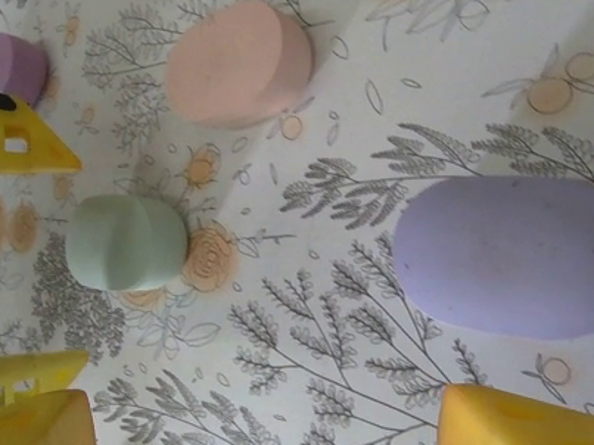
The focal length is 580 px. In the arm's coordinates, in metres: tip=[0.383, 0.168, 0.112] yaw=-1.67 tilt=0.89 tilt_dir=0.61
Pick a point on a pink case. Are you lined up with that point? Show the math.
Pink case: pixel (240, 62)
Spot straight below the gripper: (473, 366)
Offset right in the image ≈ -0.062 m
Offset up in the image ≈ 0.103 m
Image right, in the arm's axes = (cos(yaw), sin(yaw)) = (cos(-1.67), sin(-1.67)) = (-0.099, -0.995)
Image up, in the arm's axes = (-sin(yaw), cos(yaw)) = (0.995, -0.099)
Move = offset right × image right + offset up × image up = -0.062 × (-0.099, -0.995) + 0.103 × (0.995, -0.099) = (0.109, 0.051) m
Goal = tip + move = (0.383, 0.168) + (0.109, 0.051) = (0.492, 0.219) m
Distance to move = √(0.109² + 0.051²) = 0.120 m
Lined up (within 0.02 m)? 0.120 ≥ 0.02, so no
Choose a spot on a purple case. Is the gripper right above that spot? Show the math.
Purple case: pixel (521, 257)
Spot straight below the gripper: (473, 366)
Offset right in the image ≈ 0.024 m
Offset up in the image ≈ 0.029 m
Image right, in the arm's axes = (cos(yaw), sin(yaw)) = (cos(-1.67), sin(-1.67)) = (-0.099, -0.995)
Image up, in the arm's axes = (-sin(yaw), cos(yaw)) = (0.995, -0.099)
Move = offset right × image right + offset up × image up = 0.024 × (-0.099, -0.995) + 0.029 × (0.995, -0.099) = (0.026, -0.027) m
Goal = tip + move = (0.383, 0.168) + (0.026, -0.027) = (0.409, 0.141) m
Distance to move = √(0.026² + (-0.027)²) = 0.037 m
Lined up (within 0.02 m)? 0.037 ≥ 0.02, so no
